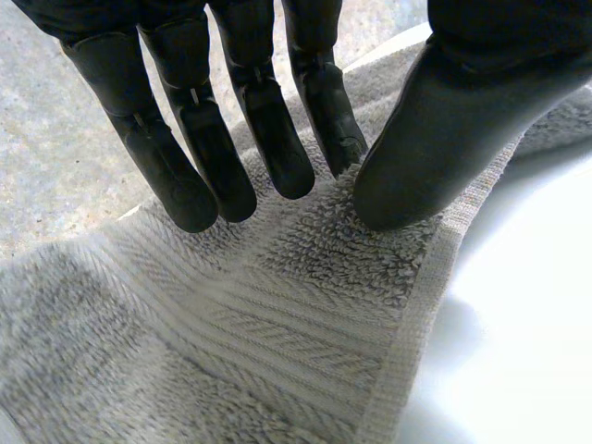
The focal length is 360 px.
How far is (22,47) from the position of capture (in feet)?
1.37

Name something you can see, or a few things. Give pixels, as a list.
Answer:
- hem (422, 305)

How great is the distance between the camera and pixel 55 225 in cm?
45.0

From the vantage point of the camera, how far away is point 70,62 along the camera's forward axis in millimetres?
447

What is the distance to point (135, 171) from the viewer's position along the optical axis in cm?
50.5

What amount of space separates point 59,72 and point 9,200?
166 millimetres

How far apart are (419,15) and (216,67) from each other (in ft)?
1.94

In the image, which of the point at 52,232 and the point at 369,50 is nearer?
the point at 52,232

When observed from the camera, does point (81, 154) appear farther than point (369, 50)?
No

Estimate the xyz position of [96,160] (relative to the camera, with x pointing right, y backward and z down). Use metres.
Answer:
(-0.263, -0.474, -0.085)

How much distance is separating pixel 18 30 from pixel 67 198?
19.6 cm

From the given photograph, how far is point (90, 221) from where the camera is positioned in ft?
1.56

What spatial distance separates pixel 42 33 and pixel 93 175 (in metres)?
0.17

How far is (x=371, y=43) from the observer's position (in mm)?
782

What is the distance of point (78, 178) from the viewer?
46.2 centimetres

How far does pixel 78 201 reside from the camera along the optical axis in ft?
1.52

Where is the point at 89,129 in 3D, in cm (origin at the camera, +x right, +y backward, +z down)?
(-26.8, -46.6, -12.4)
